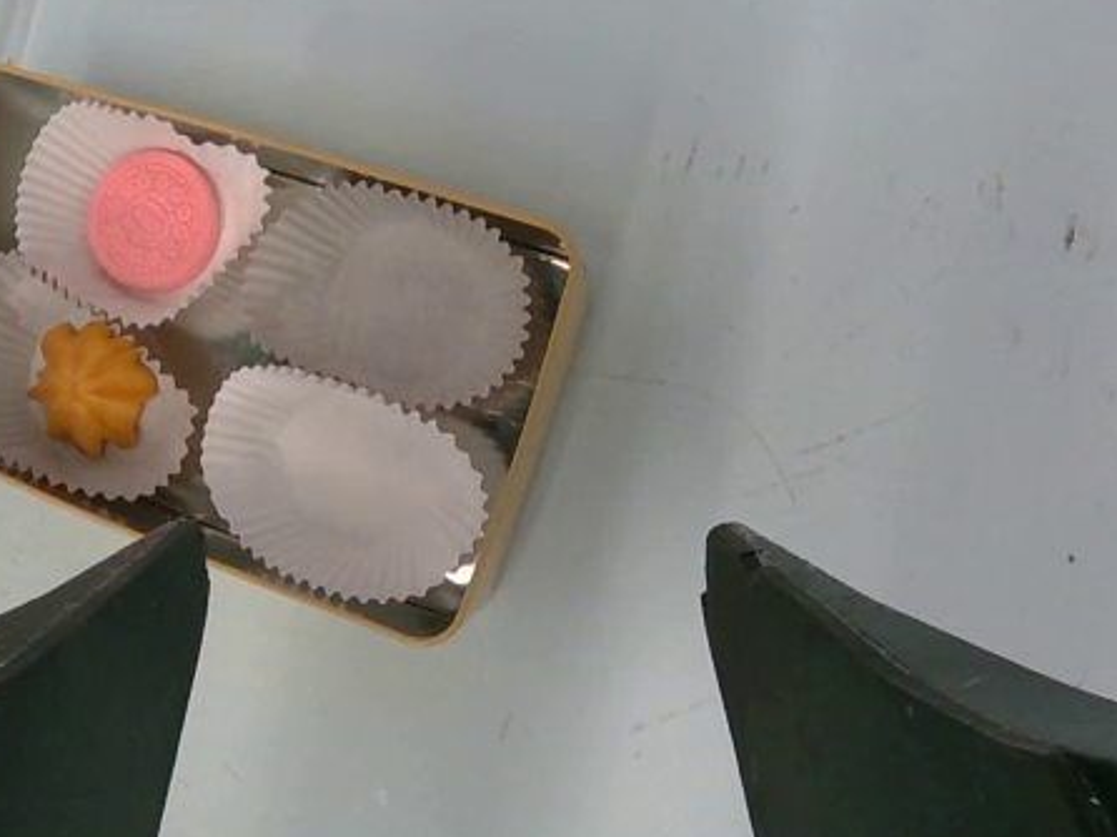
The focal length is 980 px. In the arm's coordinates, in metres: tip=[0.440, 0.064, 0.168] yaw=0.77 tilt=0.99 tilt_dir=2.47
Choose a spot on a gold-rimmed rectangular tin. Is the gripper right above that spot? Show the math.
Gold-rimmed rectangular tin: at (529, 409)
Spot straight below the gripper: (555, 531)
Gap right in the image ≈ -0.003 m
Gap up in the image ≈ 0.034 m
Image right, in the arm's axes = (cos(yaw), sin(yaw)) = (cos(0.77), sin(0.77)) = (0.718, 0.696)
Image up, in the arm's axes = (-sin(yaw), cos(yaw)) = (-0.696, 0.718)
Move = gap right × image right + gap up × image up = -0.003 × (0.718, 0.696) + 0.034 × (-0.696, 0.718) = (-0.026, 0.022) m
Target = tip + move = (0.440, 0.064) + (-0.026, 0.022) = (0.414, 0.086) m
Length of the move = √((-0.026)² + 0.022²) = 0.034 m
Lined up (within 0.02 m)? 0.034 ≥ 0.02, so no
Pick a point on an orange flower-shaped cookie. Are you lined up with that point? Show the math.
Orange flower-shaped cookie: at (93, 389)
Spot straight below the gripper: (555, 531)
Gap right in the image ≈ -0.142 m
Gap up in the image ≈ 0.044 m
Image right, in the arm's axes = (cos(yaw), sin(yaw)) = (cos(0.77), sin(0.77)) = (0.718, 0.696)
Image up, in the arm's axes = (-sin(yaw), cos(yaw)) = (-0.696, 0.718)
Move = gap right × image right + gap up × image up = -0.142 × (0.718, 0.696) + 0.044 × (-0.696, 0.718) = (-0.133, -0.067) m
Target = tip + move = (0.440, 0.064) + (-0.133, -0.067) = (0.307, -0.003) m
Length of the move = √((-0.133)² + (-0.067)²) = 0.149 m
Lined up (within 0.02 m)? 0.149 ≥ 0.02, so no
